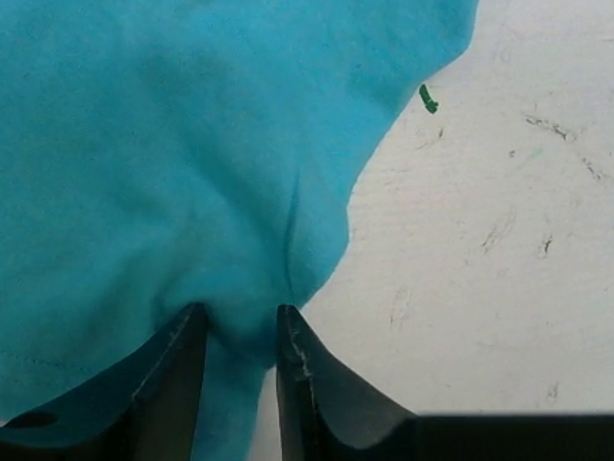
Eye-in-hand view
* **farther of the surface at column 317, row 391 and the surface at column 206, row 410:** The surface at column 206, row 410.
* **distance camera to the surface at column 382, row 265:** 0.160 m.
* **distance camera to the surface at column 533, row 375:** 0.191 m.
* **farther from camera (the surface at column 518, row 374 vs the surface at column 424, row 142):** The surface at column 518, row 374.
